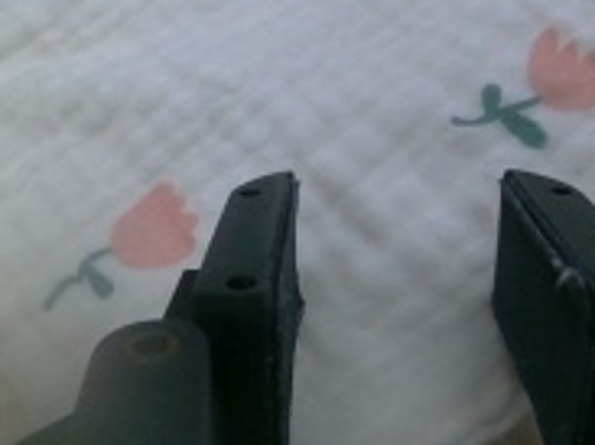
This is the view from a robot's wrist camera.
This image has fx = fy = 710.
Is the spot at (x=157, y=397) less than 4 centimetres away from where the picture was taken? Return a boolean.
False
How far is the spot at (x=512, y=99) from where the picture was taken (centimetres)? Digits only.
12.3
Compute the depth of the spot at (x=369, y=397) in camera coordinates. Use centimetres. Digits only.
10.8
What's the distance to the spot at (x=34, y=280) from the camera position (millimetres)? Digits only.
122
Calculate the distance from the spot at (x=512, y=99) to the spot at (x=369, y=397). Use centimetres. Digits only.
5.8
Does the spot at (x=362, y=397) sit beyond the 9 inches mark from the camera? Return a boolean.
False
